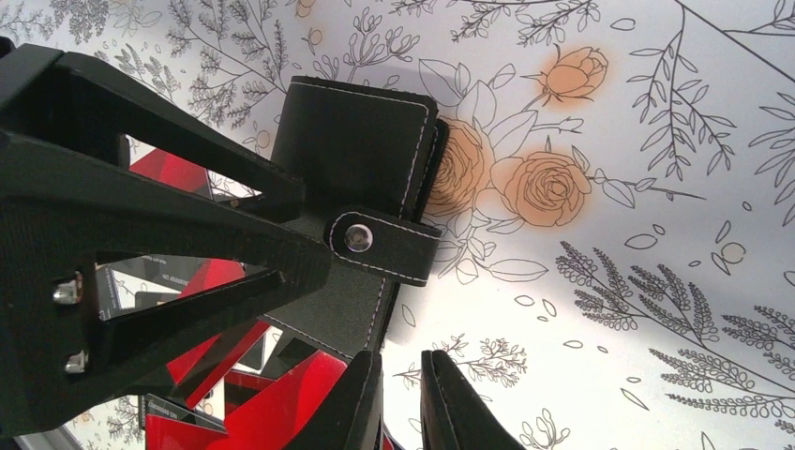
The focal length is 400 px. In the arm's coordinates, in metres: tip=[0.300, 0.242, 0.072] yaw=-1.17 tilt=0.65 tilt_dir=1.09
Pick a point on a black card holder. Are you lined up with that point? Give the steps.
Black card holder: pixel (363, 135)
Where the gripper would land if lowered vertically: (482, 324)
Gap right in the picture ≈ -0.039 m
Gap up in the picture ≈ 0.072 m
Picture right, in the arm's axes = (cos(yaw), sin(yaw)) = (cos(-1.17), sin(-1.17)) = (0.390, -0.921)
Picture up, in the arm's axes = (-sin(yaw), cos(yaw)) = (0.921, 0.390)
Move = gap right × picture right + gap up × picture up = -0.039 × (0.390, -0.921) + 0.072 × (0.921, 0.390) = (0.051, 0.064) m
Goal = tip + move = (0.300, 0.242) + (0.051, 0.064) = (0.351, 0.306) m
Length of the move = √(0.051² + 0.064²) = 0.082 m
Lined up (within 0.02 m)? 0.082 ≥ 0.02, so no
